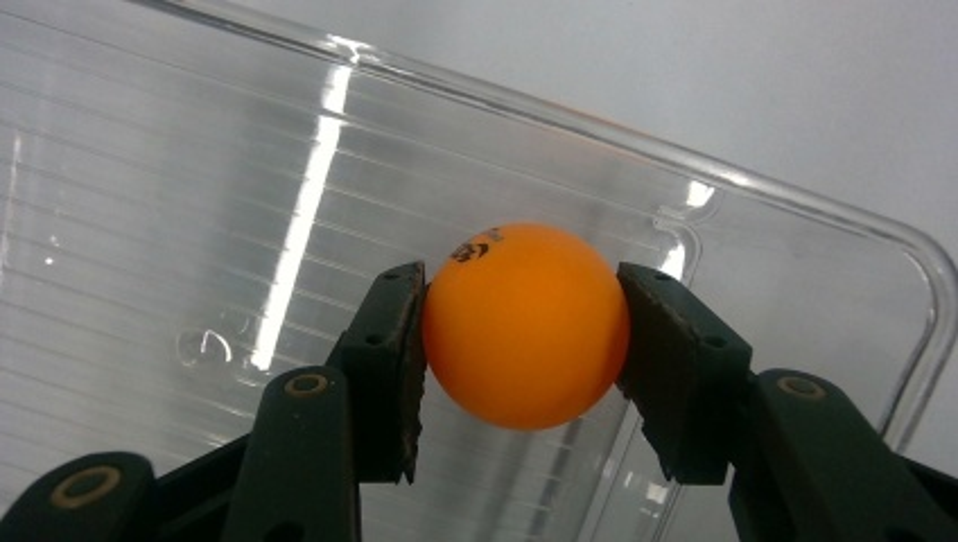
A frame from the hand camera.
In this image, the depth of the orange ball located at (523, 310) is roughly 7.4 centimeters.
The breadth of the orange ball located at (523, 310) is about 3.6 centimeters.
